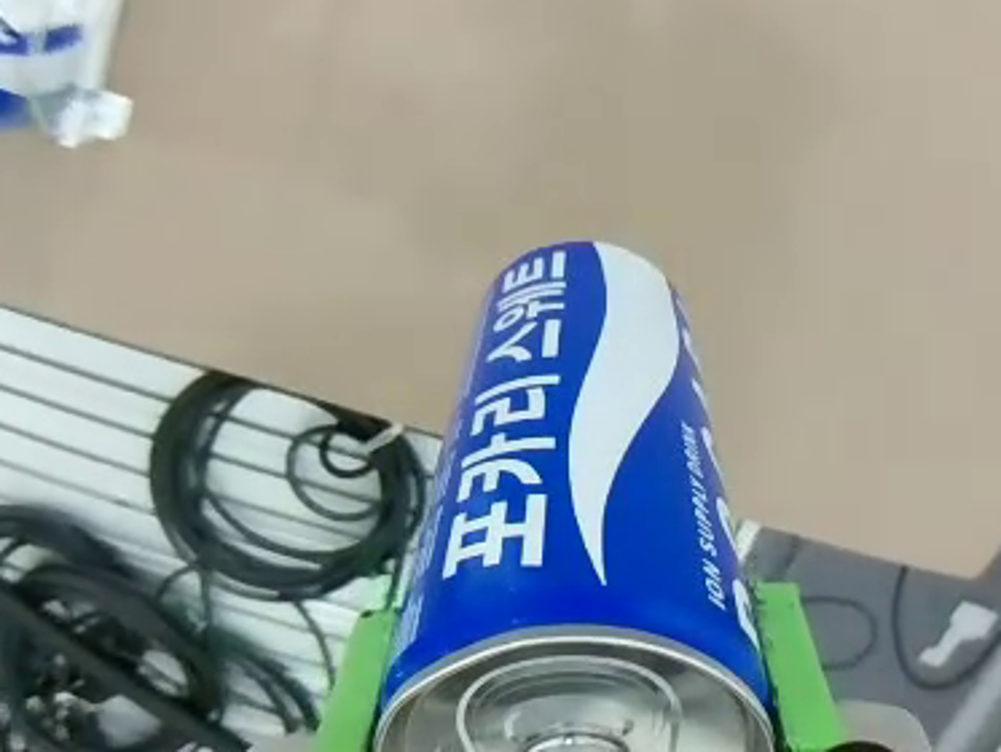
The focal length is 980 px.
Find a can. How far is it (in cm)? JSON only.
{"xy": [578, 739], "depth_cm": 11.7}
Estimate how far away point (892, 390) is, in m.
0.459
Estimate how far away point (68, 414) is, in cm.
58.1
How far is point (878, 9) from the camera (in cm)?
38.3
